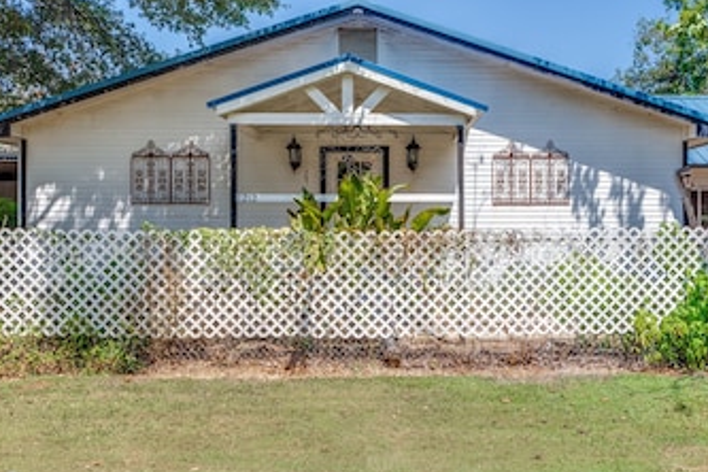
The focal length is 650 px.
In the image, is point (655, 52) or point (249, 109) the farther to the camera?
point (655, 52)

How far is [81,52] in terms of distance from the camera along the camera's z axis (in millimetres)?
11652

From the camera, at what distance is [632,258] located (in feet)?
23.9

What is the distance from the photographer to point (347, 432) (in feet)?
18.2

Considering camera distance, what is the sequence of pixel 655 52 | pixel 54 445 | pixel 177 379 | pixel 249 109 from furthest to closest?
pixel 655 52 > pixel 249 109 > pixel 177 379 > pixel 54 445

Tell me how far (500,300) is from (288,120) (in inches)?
147

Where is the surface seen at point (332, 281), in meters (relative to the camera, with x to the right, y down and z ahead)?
(-0.22, 0.52, 7.57)

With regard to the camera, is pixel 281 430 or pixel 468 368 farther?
pixel 468 368

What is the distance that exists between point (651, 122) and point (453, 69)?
335 cm

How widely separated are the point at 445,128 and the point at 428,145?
48 cm

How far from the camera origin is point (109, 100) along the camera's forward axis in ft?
35.7

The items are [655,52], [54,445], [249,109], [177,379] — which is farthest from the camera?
[655,52]

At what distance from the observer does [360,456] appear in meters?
5.06

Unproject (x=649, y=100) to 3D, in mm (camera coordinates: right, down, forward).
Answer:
(4632, -2108, 9774)

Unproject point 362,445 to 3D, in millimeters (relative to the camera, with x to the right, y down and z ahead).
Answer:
(88, 1652, 5261)

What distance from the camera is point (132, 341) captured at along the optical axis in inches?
301

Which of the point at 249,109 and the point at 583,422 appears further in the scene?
the point at 249,109

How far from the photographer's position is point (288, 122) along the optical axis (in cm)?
889

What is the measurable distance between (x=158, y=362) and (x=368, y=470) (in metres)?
3.71

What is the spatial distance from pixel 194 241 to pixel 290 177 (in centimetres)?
361

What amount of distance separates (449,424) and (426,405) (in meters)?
0.56

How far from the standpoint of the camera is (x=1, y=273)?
25.3 ft

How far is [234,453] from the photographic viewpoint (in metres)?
5.17
